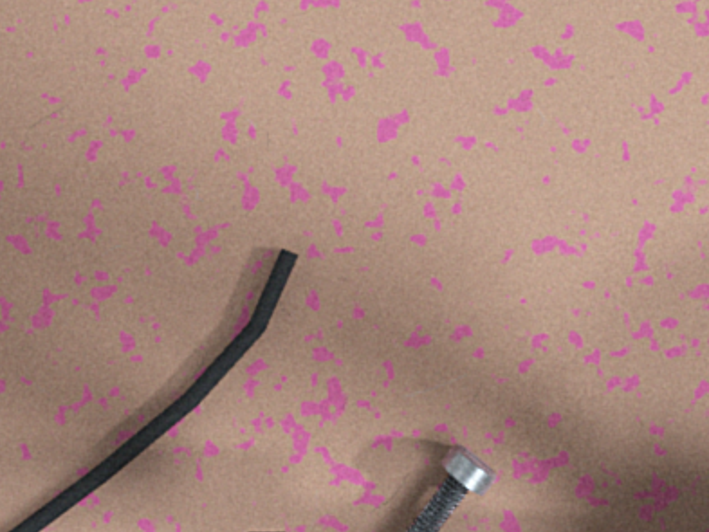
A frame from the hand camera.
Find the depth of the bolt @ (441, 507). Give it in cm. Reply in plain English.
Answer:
Estimated at 20.3 cm.
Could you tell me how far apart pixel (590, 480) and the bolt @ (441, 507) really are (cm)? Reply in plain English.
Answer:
That's roughly 3.4 cm.
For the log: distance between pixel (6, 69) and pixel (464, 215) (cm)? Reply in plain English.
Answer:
About 10.8 cm apart.
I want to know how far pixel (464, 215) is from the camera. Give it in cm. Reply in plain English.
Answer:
Its depth is about 21.2 cm.
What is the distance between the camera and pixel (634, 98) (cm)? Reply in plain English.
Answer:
Maybe 20.9 cm.
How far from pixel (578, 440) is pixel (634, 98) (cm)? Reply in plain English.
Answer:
Close to 7.6 cm.
